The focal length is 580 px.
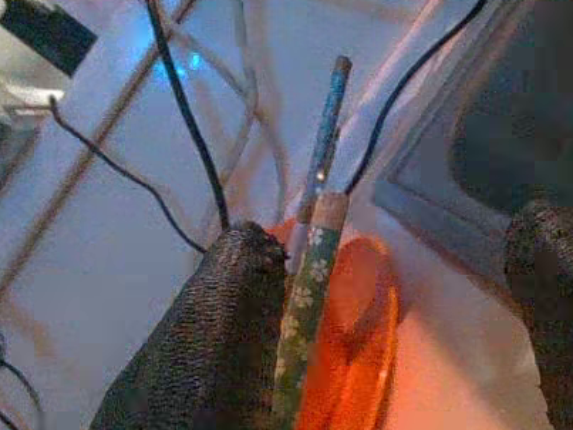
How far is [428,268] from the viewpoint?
0.28 meters

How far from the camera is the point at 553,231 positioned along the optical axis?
0.276 feet

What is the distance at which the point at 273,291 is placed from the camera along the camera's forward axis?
0.09m

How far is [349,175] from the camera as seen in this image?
1.533 ft

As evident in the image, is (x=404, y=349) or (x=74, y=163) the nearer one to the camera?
(x=404, y=349)

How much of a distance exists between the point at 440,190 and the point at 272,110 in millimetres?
184

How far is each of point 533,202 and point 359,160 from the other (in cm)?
37.5

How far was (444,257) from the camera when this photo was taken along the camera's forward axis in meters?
0.27

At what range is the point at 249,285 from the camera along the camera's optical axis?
83 millimetres

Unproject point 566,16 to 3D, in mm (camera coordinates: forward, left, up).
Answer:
(354, -184, 131)

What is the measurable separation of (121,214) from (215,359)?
0.42 m

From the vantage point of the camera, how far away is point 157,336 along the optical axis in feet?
0.24

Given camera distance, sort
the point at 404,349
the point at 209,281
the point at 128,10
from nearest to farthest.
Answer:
the point at 209,281
the point at 404,349
the point at 128,10

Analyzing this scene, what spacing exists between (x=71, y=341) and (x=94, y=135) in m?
0.17

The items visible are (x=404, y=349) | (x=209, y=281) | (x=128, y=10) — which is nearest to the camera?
(x=209, y=281)

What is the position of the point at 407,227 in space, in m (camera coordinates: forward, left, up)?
(0.333, -0.071, -0.008)

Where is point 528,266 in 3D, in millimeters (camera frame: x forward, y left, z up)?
(90, -40, -9)

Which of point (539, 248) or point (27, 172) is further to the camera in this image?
point (27, 172)

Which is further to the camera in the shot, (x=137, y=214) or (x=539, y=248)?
(x=137, y=214)

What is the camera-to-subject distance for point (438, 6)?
44.1 cm

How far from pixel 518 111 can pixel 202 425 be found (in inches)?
13.65

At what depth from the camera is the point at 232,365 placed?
2.84 inches

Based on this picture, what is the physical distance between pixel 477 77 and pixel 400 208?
0.349 feet
